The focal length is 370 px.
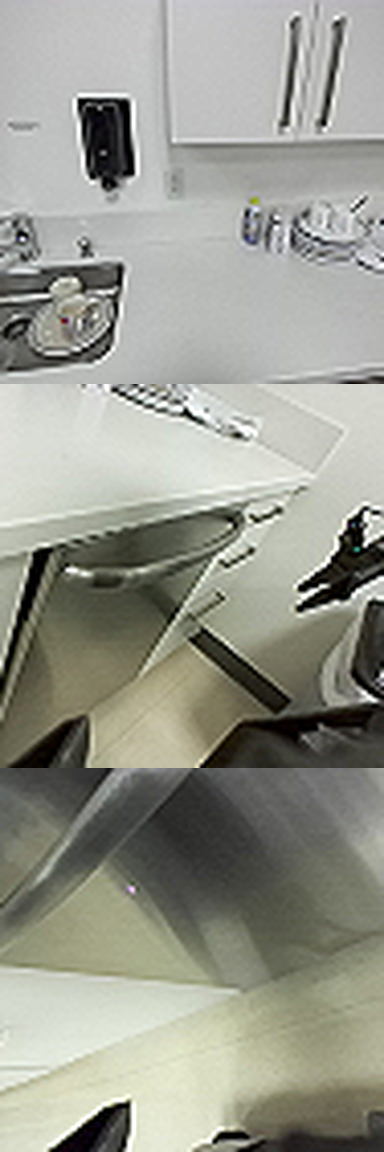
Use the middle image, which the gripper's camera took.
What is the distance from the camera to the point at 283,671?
158.0 cm

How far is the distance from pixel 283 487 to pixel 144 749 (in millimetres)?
935

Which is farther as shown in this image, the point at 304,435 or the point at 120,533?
the point at 304,435

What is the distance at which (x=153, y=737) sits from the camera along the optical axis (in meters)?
1.287

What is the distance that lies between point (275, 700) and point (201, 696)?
1.049 ft

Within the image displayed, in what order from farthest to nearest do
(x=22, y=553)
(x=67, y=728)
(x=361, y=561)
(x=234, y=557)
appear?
(x=234, y=557) > (x=361, y=561) > (x=22, y=553) > (x=67, y=728)

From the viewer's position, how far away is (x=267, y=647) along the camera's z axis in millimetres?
1584

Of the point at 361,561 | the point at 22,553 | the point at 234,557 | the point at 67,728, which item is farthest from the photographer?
the point at 234,557

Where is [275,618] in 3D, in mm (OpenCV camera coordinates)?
(327, 171, 1533)

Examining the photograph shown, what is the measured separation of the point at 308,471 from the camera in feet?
4.278

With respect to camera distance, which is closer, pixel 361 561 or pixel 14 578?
pixel 14 578

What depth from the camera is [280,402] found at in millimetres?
1304

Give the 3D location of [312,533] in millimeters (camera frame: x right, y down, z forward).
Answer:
(420, -152, 1379)

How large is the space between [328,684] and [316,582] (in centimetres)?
41.9

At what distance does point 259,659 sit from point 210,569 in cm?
68.3

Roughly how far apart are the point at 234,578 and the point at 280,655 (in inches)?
14.64

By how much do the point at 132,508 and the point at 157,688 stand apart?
44.51 inches

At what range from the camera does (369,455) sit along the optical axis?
48.81 inches

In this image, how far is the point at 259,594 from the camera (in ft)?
5.046

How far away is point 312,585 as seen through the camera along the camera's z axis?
71.5 centimetres

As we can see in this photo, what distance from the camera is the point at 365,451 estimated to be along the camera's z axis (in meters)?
1.241

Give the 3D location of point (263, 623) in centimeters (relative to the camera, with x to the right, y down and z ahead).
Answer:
(28.5, 19.1, 156.1)

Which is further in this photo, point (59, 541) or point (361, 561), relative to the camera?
point (361, 561)
